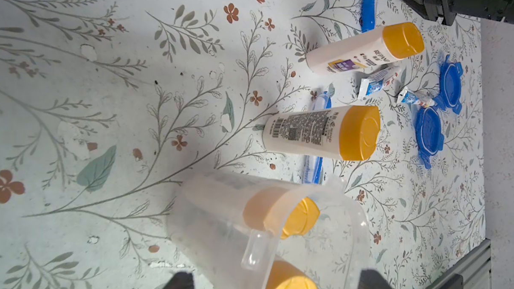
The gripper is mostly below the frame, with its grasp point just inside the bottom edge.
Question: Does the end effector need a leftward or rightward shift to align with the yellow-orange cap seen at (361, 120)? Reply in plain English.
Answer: Should be right.

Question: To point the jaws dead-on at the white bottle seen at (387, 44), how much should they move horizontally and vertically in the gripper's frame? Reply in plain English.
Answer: I'd say 9 cm right and 3 cm up.

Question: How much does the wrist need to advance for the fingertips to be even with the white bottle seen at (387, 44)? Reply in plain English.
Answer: It's 19 cm.

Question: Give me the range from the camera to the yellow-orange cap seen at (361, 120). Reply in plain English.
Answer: Around 21 cm.

